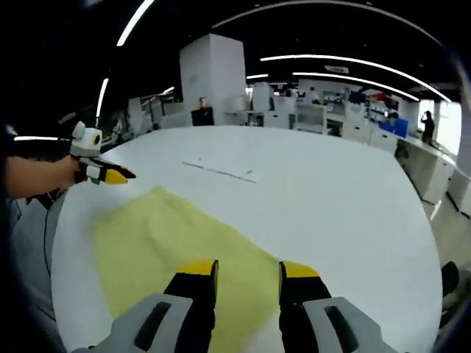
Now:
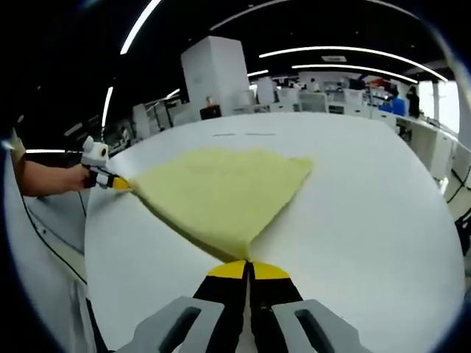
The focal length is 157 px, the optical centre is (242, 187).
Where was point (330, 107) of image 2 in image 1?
[328, 120]
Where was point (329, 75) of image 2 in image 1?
[329, 85]
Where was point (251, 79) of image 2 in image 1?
[249, 82]
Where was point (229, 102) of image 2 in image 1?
[222, 105]
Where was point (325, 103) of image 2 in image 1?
[323, 117]
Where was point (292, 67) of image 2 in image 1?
[293, 73]
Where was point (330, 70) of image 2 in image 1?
[331, 80]
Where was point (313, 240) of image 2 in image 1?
out of view
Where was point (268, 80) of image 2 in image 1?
[266, 86]
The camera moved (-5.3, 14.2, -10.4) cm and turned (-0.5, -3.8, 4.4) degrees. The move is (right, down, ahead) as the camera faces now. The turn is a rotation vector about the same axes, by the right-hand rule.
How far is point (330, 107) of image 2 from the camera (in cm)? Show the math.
Match in image 1: (328, 120)
Lens distortion: too large to triangulate
Depth by eye ~ 180.1 cm
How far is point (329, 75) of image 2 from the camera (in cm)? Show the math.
Match in image 1: (329, 85)
Lens distortion: too large to triangulate
Depth by eye ~ 391.5 cm
